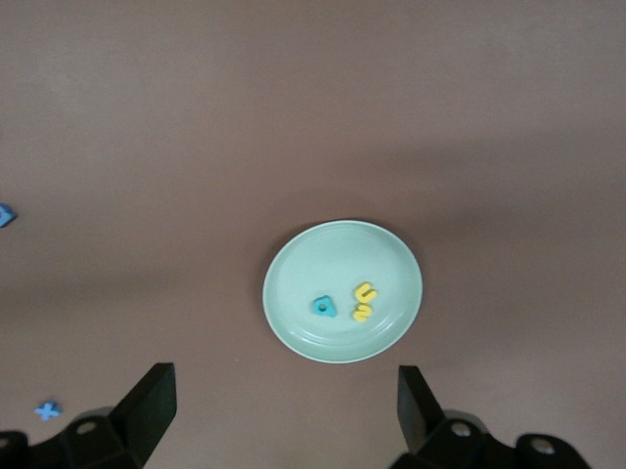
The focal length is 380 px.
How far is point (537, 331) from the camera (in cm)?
53.8
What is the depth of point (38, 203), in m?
0.432
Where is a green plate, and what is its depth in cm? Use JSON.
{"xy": [335, 256], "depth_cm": 47.4}
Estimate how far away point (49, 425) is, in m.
0.534
